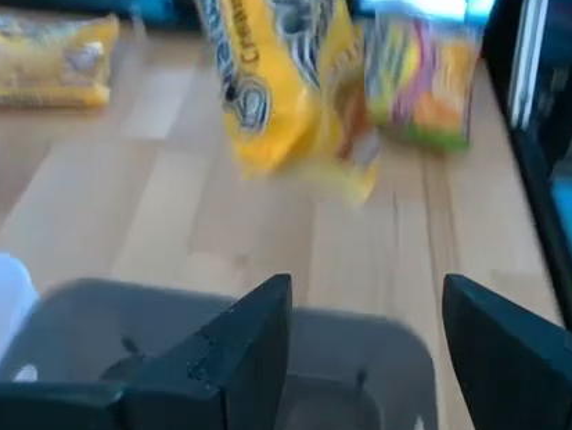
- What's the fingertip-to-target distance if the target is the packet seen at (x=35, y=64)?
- 42.6 centimetres
